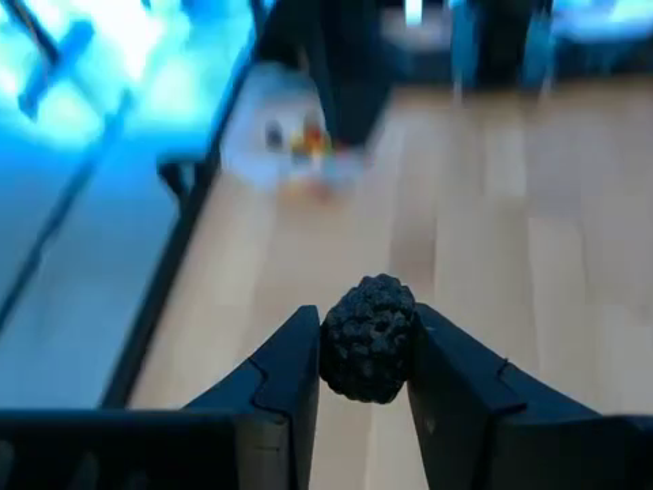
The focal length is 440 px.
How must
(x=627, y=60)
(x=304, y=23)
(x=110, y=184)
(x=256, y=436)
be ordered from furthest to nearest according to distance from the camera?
(x=110, y=184) > (x=627, y=60) > (x=304, y=23) > (x=256, y=436)

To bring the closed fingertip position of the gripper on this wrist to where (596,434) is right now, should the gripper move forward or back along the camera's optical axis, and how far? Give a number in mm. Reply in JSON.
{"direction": "back", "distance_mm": 70}

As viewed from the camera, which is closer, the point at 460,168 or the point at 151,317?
the point at 151,317

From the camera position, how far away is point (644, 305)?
393mm

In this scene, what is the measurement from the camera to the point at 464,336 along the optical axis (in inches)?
3.31

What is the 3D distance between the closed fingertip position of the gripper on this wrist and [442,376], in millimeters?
35

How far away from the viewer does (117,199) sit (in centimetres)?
188.5

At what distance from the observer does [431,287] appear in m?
0.443

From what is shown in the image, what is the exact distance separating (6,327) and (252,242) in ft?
5.179

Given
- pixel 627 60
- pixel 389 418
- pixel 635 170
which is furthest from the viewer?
pixel 627 60

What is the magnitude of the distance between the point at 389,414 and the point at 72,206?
1944 millimetres

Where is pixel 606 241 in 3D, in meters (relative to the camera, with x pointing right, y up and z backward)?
(0.276, 0.003, -0.433)

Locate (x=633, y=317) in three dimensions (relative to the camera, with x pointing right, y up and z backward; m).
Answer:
(0.273, -0.065, -0.390)

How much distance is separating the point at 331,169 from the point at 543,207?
23.0 cm

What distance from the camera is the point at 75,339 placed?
1.521 m

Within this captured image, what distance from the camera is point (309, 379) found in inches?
3.01

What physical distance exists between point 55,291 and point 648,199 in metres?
1.837

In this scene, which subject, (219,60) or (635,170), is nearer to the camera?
(635,170)

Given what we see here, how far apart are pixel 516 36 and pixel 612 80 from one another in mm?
136

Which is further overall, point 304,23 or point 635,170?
point 635,170

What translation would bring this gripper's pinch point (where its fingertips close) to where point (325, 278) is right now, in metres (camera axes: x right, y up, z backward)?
(-0.010, -0.016, -0.362)

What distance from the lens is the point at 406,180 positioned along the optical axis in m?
0.523

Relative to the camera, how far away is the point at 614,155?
1.594ft

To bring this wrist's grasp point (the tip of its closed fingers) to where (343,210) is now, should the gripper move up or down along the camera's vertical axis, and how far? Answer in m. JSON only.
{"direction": "up", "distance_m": 0.061}

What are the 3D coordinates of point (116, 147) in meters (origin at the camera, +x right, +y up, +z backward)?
(-1.000, 0.462, -2.081)

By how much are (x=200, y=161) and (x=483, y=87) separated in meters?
0.383

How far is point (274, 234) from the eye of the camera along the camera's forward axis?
51.6cm
